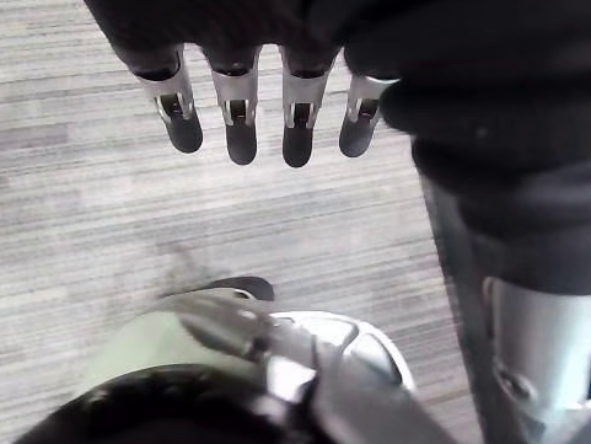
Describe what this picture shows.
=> A robotic hand with black and silver fingers is held open above a grey streaked surface, with a pale rounded object partly visible near the bottom.
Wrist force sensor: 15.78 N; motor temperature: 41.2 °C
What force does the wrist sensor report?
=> 15.78 N
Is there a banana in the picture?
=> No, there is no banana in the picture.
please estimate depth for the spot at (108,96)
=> 57.0 centimeters.
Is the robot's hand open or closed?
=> The hand is open, with its fingers extended and spread apart from the thumb.
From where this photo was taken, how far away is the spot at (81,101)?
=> 55.9 centimeters.
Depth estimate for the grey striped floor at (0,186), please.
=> 51.7 centimeters.
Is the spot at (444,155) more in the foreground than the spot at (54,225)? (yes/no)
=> Yes.
